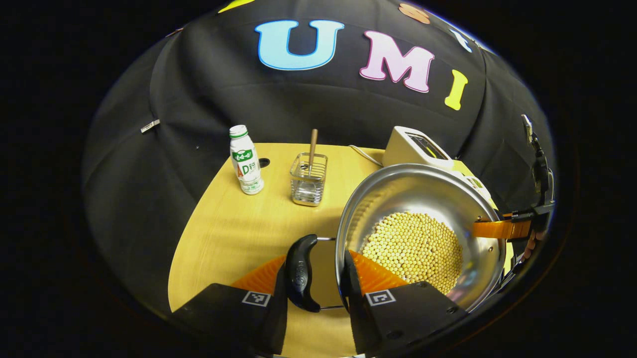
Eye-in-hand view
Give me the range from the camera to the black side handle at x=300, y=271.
10.4cm
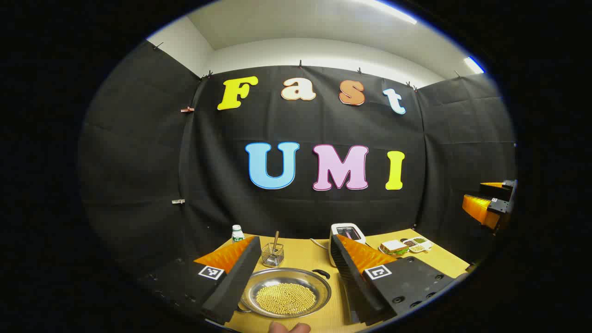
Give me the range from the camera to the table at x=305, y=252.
65.7cm
